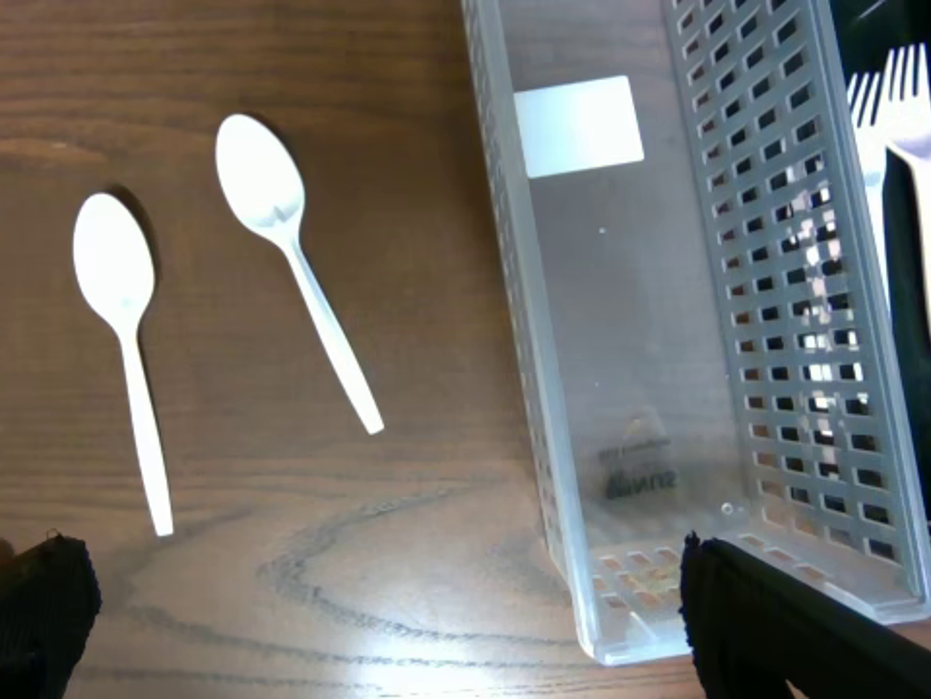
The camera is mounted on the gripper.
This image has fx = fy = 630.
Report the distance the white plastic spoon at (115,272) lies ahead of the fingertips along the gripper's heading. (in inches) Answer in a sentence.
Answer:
To be level with the white plastic spoon at (115,272), the gripper must still advance 8.8in.
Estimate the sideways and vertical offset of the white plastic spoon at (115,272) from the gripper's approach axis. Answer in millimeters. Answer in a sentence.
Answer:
To line the gripper up with the white plastic spoon at (115,272) in its own frame, it should move 131mm left and 30mm down.
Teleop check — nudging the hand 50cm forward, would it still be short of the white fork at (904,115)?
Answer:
Nope.
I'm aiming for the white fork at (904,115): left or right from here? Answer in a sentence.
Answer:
The white fork at (904,115) is positioned to the gripper's right.
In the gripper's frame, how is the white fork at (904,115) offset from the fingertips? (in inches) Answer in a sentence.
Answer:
Using the gripper's own axes, the move from the fingertips to the white fork at (904,115) is 10.2in right, 1.6in up and 10.1in forward.
